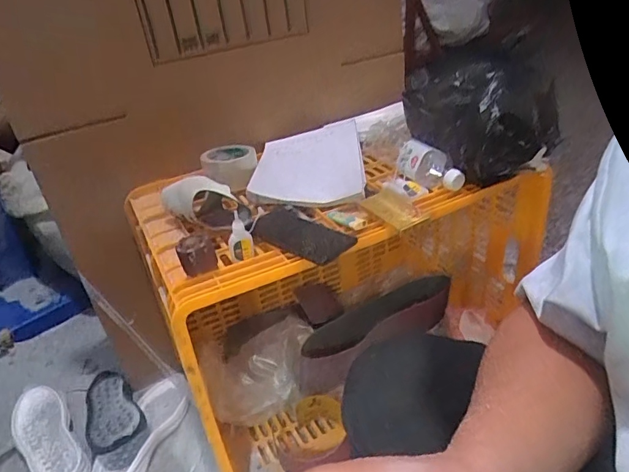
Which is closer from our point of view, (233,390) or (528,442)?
(528,442)

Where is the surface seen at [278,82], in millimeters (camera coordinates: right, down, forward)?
(-84, -362, 1122)

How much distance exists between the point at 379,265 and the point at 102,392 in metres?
0.722

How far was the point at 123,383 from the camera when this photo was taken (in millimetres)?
1070

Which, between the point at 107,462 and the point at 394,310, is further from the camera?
the point at 394,310

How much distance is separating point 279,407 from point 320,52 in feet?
2.634

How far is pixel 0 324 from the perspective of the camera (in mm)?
1268

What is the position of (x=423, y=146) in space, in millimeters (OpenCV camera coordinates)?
(174, -144, 767)

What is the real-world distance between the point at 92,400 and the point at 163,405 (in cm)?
18.0

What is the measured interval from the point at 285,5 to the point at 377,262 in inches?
25.43

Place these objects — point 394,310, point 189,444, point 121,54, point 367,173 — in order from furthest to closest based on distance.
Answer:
point 394,310, point 189,444, point 367,173, point 121,54

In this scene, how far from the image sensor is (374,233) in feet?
2.237

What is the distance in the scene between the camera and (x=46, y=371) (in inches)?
46.67

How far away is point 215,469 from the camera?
2.927ft

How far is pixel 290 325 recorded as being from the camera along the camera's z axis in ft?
3.346

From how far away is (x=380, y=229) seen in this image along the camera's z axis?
0.688 meters

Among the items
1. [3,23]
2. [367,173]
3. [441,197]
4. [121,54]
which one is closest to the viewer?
[3,23]

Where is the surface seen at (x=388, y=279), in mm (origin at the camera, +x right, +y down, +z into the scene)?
(197, 115, 1274)

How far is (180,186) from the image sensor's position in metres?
0.762

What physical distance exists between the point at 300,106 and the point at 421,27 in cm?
125.9

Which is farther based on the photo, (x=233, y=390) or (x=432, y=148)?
(x=233, y=390)

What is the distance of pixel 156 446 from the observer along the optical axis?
0.941m

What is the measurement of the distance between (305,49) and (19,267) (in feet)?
3.282
